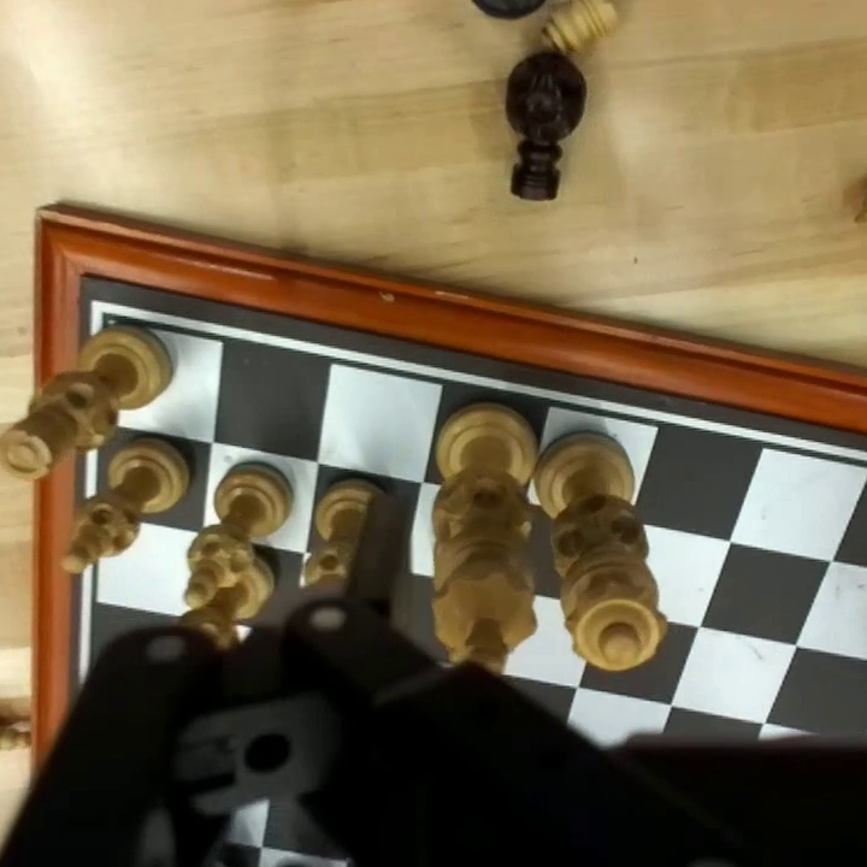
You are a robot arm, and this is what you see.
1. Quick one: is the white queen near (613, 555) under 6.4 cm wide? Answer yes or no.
yes
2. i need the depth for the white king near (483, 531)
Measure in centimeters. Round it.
Around 25 cm.
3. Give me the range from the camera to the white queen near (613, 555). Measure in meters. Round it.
Approximately 0.25 m.
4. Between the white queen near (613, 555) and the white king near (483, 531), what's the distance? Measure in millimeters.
Estimated: 37 mm.
